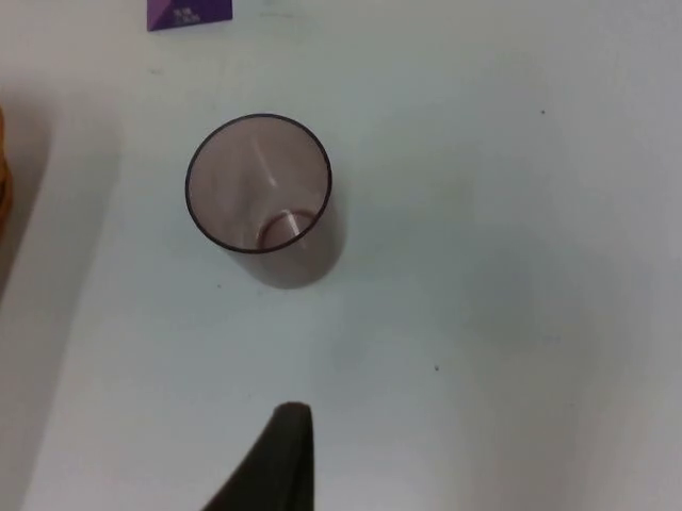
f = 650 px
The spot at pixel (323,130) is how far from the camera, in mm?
About 415 mm.
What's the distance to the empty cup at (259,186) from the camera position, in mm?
Looks like 368 mm.
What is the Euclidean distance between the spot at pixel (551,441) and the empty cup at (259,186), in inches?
approx 8.3 in
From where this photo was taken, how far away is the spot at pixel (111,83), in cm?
44.0 cm, roughly.
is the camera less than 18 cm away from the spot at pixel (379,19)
no
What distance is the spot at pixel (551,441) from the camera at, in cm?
Depth: 35.0 cm.
